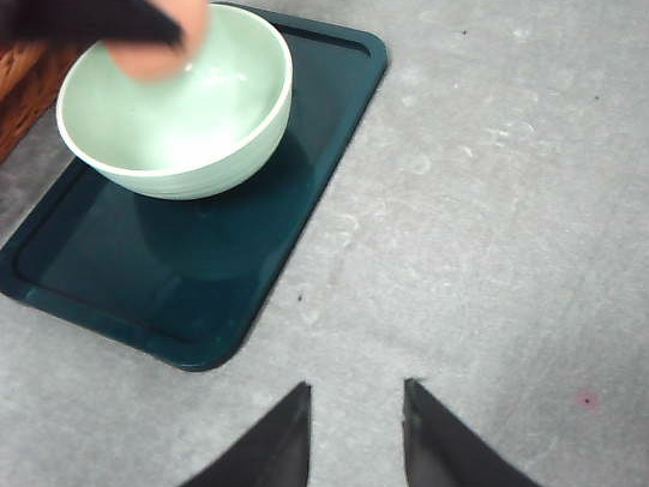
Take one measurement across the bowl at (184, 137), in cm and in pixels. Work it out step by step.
Real size ≈ 12.4 cm
Edges: (70, 147), (292, 73)
Apparent size = √((292 - 70)² + (147 - 73)²) = 234 px
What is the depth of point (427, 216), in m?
0.33
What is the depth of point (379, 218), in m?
0.33
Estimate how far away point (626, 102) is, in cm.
35.8
